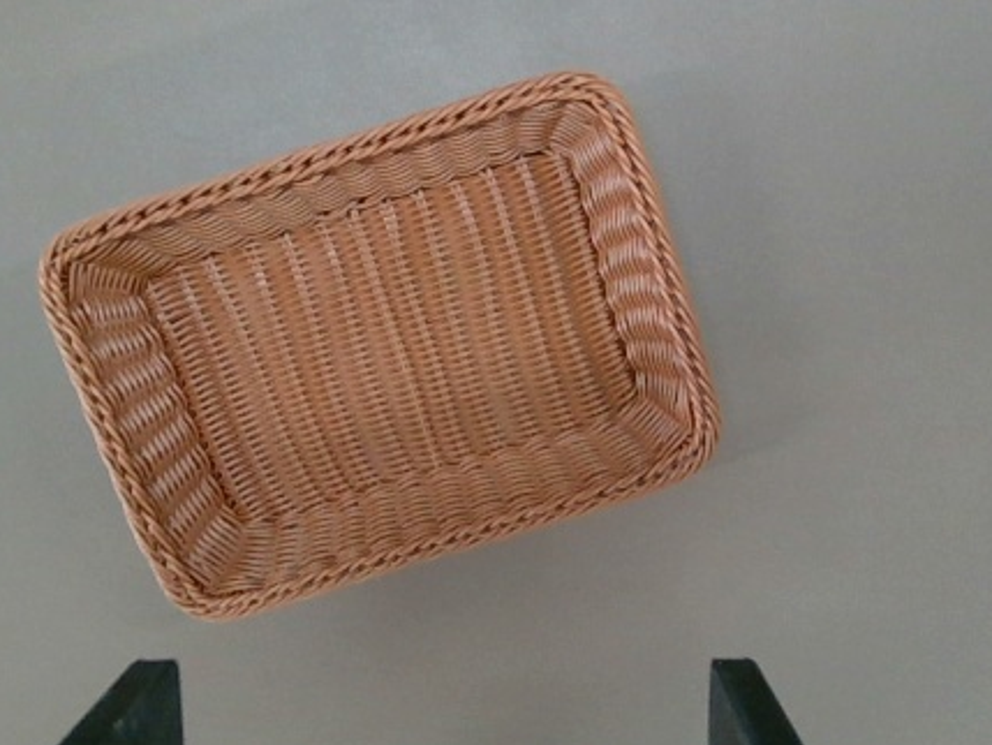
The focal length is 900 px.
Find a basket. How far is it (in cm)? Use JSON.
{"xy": [396, 343], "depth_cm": 56.1}
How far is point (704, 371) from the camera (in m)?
0.506
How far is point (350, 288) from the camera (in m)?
0.555
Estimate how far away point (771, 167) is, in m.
0.560
